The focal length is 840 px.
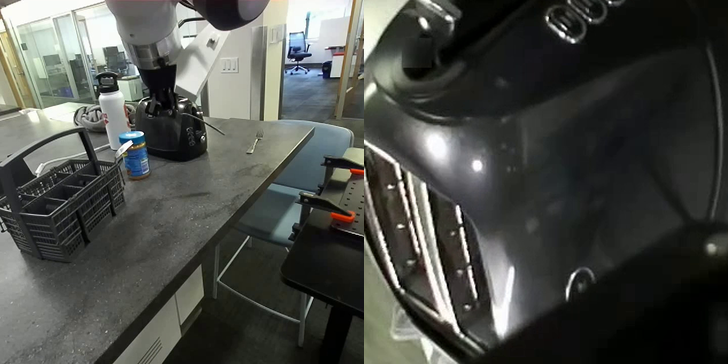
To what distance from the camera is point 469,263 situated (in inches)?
17.56

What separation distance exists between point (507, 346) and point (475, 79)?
0.957 ft

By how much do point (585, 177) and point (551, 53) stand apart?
0.218 ft

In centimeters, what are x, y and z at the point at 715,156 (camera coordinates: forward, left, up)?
(47.4, -9.7, 1.4)

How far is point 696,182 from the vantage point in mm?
474

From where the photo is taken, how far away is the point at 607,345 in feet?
0.33

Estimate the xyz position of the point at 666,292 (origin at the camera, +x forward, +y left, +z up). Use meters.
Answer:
(0.109, -0.016, -0.014)

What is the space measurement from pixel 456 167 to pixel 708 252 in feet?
0.94

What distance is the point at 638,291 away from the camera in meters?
0.11

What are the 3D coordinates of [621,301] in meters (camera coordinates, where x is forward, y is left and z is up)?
(0.109, -0.010, -0.015)

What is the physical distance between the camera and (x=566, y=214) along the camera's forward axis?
423mm

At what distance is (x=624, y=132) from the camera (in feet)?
1.37

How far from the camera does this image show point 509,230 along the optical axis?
0.41 meters

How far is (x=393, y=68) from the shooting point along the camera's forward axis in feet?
1.32

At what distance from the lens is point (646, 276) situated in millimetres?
114
